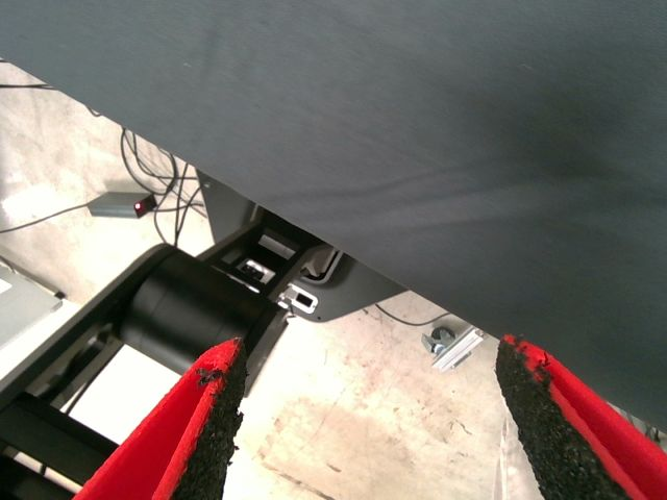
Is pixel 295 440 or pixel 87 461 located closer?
pixel 87 461

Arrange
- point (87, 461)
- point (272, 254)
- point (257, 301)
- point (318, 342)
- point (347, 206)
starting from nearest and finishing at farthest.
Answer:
point (347, 206) < point (87, 461) < point (257, 301) < point (272, 254) < point (318, 342)

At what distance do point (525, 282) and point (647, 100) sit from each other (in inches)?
2.39

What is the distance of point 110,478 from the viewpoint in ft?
0.192

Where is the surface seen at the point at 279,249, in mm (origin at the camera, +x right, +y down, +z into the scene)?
(-111, -16, 788)

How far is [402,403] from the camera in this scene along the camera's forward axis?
5.361 feet

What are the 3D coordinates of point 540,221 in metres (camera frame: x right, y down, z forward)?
(0.062, -0.011, 0.121)

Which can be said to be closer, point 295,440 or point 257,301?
point 257,301

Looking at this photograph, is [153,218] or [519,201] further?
[153,218]

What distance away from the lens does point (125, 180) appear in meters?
1.359

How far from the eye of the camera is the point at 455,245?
0.440ft

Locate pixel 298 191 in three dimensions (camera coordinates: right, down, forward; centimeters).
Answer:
(-1.4, -2.4, 14.3)

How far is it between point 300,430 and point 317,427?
11.0 cm

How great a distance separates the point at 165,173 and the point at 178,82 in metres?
1.277

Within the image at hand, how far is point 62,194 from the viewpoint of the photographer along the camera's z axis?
150.2 centimetres

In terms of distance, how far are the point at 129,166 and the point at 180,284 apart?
42.09 inches

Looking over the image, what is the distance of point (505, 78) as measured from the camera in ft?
0.341

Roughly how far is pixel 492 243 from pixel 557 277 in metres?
0.024

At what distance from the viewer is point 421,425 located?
166.6 centimetres

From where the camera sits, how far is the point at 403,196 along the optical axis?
0.131m

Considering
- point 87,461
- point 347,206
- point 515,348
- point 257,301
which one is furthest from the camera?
point 257,301

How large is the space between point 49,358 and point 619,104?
43.0 centimetres

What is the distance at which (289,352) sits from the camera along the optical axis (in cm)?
168.5
